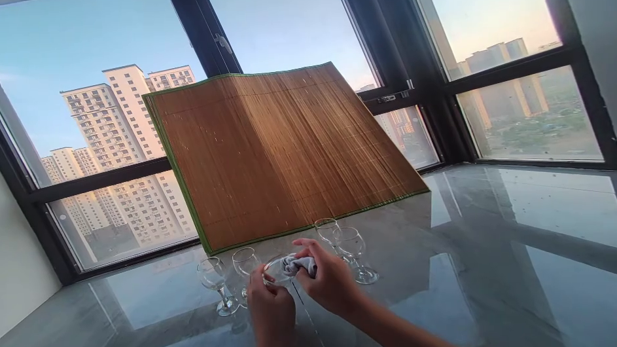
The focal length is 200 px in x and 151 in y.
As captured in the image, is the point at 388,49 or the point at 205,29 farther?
the point at 388,49

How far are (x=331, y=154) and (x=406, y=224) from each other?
0.364 meters

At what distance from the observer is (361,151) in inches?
34.74

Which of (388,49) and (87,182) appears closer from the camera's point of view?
(87,182)

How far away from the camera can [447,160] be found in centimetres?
122.6

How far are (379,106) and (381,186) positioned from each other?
467 millimetres

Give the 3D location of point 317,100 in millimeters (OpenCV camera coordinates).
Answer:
(40, -415, 863)

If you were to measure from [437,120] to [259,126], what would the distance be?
2.813 ft

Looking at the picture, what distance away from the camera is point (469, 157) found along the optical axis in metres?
1.182

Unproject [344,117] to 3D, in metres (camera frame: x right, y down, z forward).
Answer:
(0.143, -0.315, 0.888)

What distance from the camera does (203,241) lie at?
69.5cm

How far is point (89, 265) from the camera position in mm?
730

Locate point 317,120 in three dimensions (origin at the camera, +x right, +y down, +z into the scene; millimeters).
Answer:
(33, -288, 844)

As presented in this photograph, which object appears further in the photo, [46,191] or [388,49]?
[388,49]

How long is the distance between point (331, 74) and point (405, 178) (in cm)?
65.2

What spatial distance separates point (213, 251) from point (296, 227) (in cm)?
30.7

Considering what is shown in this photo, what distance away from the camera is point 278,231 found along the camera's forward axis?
742mm

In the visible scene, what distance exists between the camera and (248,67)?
1082mm

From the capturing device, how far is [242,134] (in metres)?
0.697

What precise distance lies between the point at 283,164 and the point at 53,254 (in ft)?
3.408

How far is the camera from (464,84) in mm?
1017
